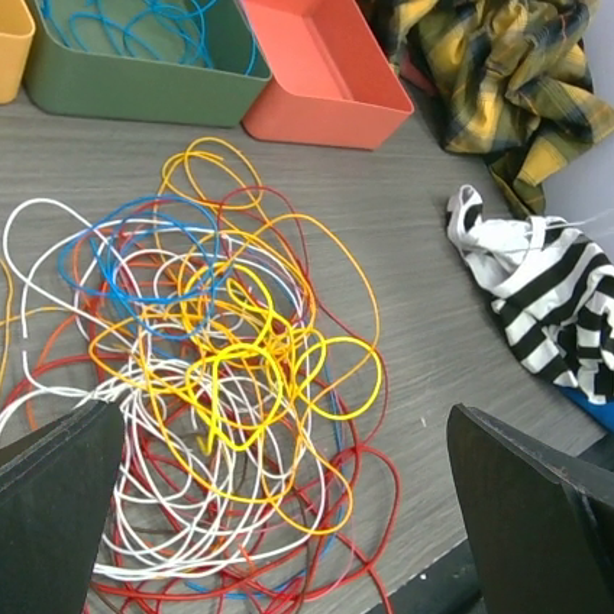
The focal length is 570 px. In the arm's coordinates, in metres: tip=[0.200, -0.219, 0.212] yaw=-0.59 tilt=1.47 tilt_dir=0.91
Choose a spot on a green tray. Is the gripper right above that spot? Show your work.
Green tray: at (97, 83)
Where the gripper would land: (80, 562)
Offset right in the image ≈ -0.060 m (measured parallel to the ground, though from here the point appears right of the landing spot)
Offset up in the image ≈ 0.298 m
Image right, in the arm's axes = (cos(yaw), sin(yaw)) = (cos(-0.59), sin(-0.59)) = (0.831, -0.556)
Image up, in the arm's axes = (-sin(yaw), cos(yaw)) = (0.556, 0.831)
Move = offset right · image right + offset up · image up = -0.060 · (0.831, -0.556) + 0.298 · (0.556, 0.831) = (0.116, 0.281) m
Target = tip + move = (0.200, -0.219) + (0.116, 0.281) = (0.316, 0.062) m
Distance to move = √(0.116² + 0.281²) = 0.304 m
Lined up (within 0.02 m)? 0.304 ≥ 0.02, so no
